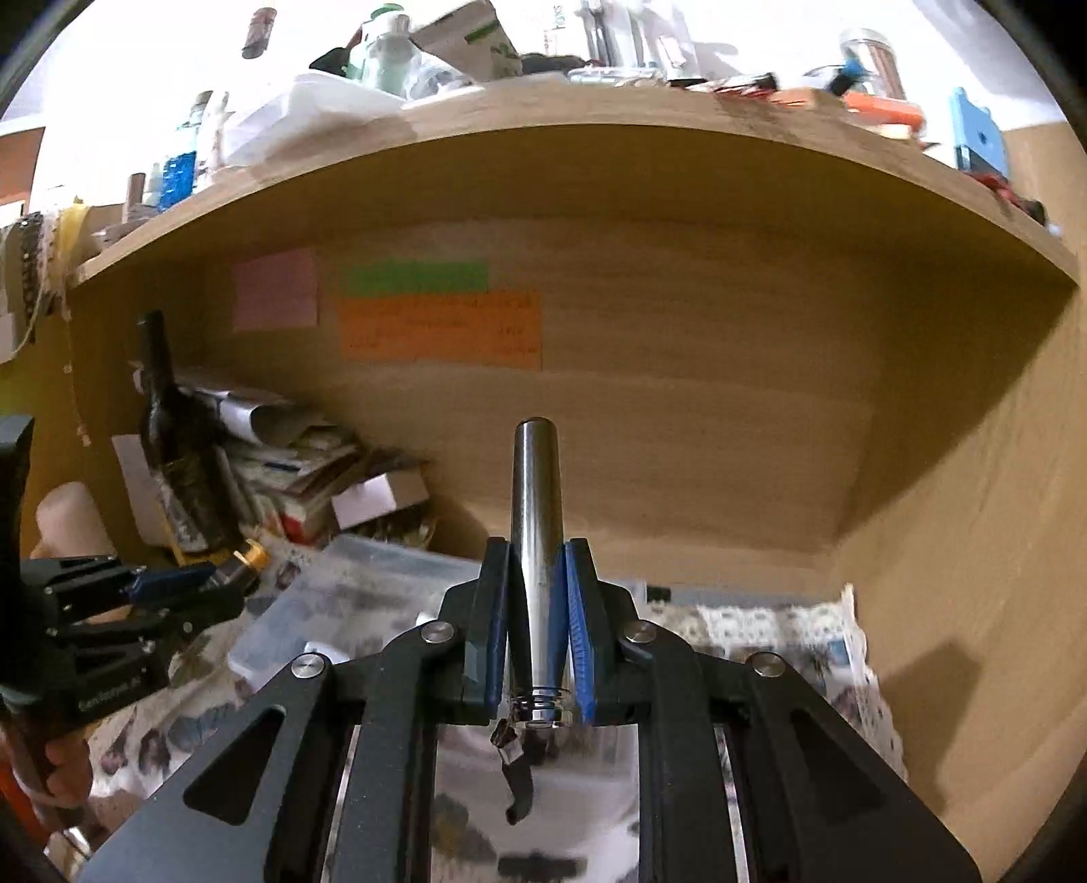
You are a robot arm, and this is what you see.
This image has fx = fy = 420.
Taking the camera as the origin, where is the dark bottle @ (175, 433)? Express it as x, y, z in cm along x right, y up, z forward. (-30.8, 1.5, 26.4)
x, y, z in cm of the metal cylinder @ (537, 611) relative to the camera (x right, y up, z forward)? (0.1, -4.1, 10.1)
